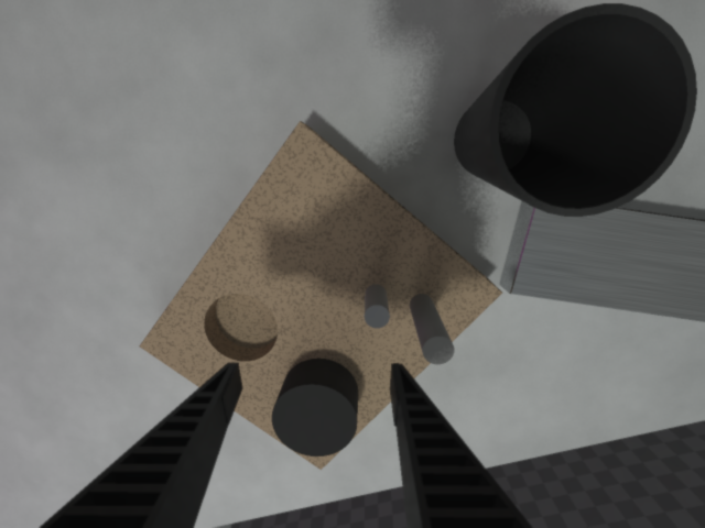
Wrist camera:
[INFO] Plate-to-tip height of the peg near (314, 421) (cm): 2.9
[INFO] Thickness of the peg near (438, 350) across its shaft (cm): 1.5
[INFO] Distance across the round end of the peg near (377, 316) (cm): 1.4
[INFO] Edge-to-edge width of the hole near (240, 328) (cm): 4.9
